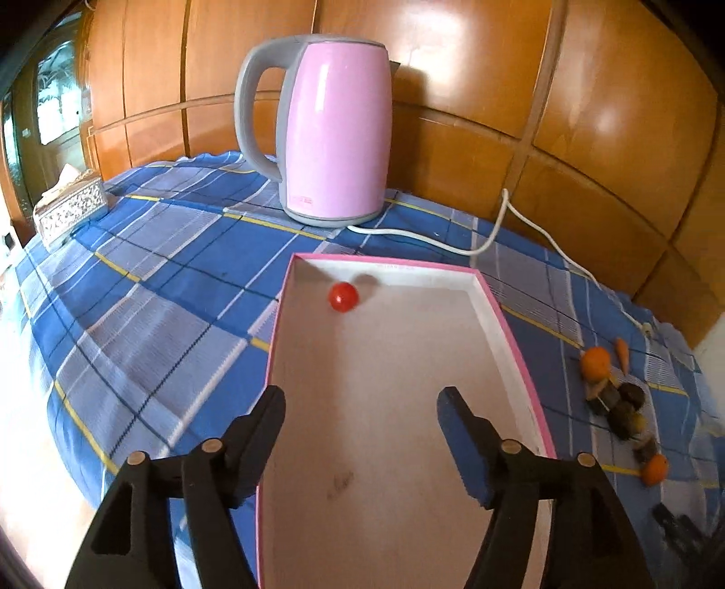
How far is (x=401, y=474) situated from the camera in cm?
15.6

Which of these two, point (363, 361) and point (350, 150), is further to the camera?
point (350, 150)

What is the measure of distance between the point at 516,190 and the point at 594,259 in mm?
212

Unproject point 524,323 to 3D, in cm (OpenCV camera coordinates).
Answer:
(18.6, 0.9, 27.6)

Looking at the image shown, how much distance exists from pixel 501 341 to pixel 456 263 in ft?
0.433

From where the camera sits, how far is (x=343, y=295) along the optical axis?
0.754 feet

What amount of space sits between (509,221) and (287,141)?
1.245 feet

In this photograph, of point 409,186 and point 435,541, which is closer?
point 435,541

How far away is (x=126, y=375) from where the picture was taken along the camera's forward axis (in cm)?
16.8

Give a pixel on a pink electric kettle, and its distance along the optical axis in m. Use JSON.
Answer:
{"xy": [333, 132], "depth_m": 0.255}

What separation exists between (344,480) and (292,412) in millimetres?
57

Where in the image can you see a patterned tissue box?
[70,206]

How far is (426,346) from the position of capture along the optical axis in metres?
0.229

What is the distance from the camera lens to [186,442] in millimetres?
147

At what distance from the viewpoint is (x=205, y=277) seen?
0.259 metres

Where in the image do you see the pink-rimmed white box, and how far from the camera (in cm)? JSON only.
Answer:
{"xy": [423, 340], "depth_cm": 23.3}

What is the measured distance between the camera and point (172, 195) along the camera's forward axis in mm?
394

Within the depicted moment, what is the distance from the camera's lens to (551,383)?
22.7cm

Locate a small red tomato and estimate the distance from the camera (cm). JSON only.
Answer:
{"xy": [343, 297], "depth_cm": 23.0}

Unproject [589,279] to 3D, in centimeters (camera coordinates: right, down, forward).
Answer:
(37.4, -5.8, 33.8)

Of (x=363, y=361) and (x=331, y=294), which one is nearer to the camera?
(x=363, y=361)
